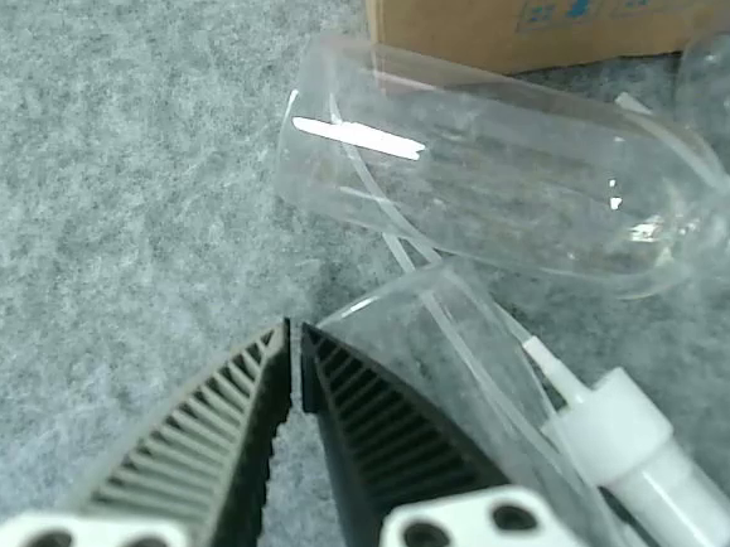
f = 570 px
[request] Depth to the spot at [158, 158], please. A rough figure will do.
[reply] About 0.18 meters from the camera.
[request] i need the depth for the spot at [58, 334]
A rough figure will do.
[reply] I'd estimate 0.17 meters.
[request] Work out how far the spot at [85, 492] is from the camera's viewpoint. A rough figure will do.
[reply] Depth: 0.08 meters.
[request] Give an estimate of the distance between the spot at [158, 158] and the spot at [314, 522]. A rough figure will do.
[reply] About 0.12 meters, straight-line.
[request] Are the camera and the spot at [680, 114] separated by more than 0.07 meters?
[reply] yes
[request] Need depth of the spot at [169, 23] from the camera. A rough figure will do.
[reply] Somewhere near 0.19 meters.
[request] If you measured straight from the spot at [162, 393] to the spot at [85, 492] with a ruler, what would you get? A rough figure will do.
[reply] Around 0.08 meters.
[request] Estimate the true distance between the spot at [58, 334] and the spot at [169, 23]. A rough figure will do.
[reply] 0.11 meters or so.
